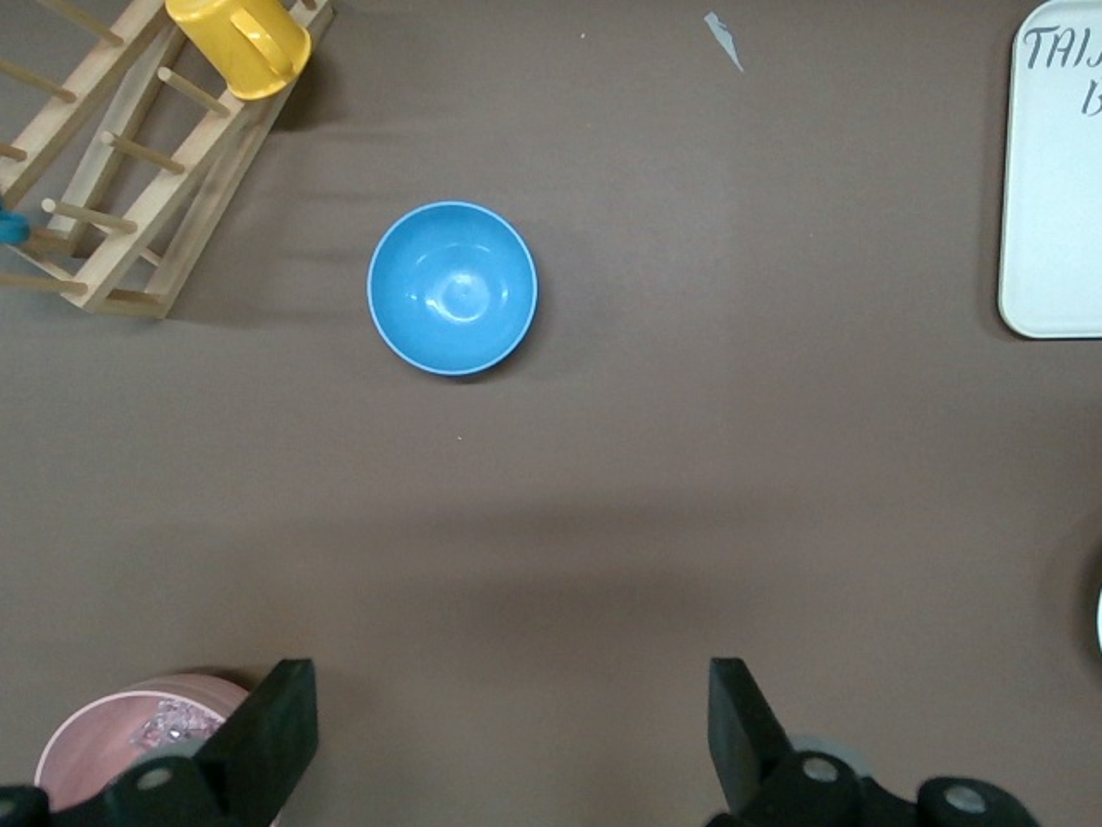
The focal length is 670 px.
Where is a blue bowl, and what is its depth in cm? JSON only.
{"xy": [453, 288], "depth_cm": 55.8}
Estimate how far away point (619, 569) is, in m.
0.592
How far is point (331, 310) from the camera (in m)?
0.579
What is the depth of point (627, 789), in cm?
61.3
